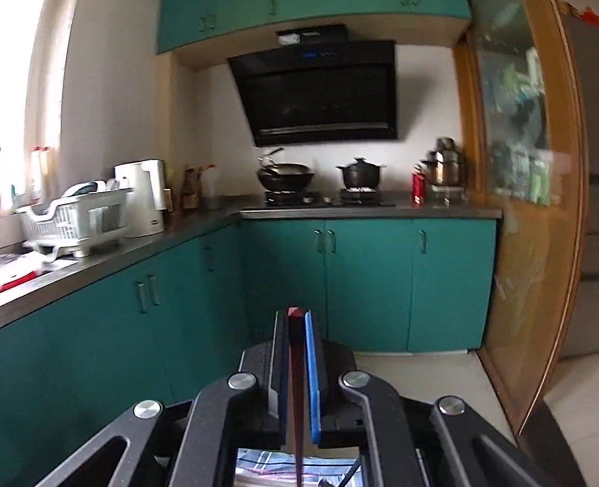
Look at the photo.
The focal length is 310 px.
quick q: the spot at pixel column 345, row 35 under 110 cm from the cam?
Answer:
Nope.
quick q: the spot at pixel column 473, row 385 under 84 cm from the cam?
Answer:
Nope.
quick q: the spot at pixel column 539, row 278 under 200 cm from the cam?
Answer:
Yep.
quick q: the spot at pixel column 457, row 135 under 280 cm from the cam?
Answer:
Yep.
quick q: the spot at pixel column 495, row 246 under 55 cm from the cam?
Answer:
Nope.
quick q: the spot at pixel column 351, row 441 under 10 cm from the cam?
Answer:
Yep.
